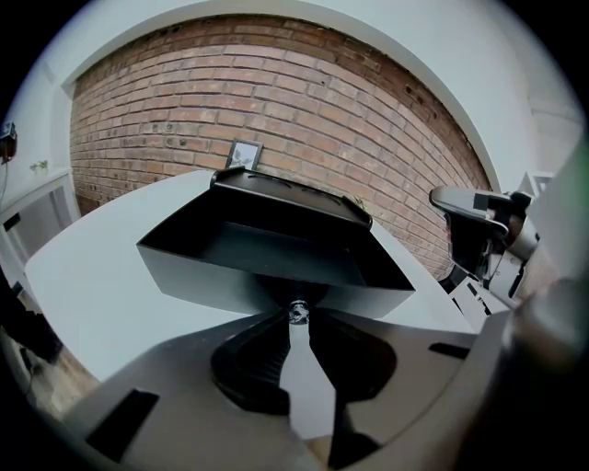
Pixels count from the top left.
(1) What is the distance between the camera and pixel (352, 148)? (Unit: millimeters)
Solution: 458mm from the camera.
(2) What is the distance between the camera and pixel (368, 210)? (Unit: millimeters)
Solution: Its depth is about 592mm.
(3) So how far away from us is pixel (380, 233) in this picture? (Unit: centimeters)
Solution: Maybe 45.7cm.
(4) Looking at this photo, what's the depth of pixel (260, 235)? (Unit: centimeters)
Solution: Somewhere near 19.3cm.
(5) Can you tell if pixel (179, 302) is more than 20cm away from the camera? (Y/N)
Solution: N.
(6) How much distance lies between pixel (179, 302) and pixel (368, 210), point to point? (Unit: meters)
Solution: I get 0.685m.
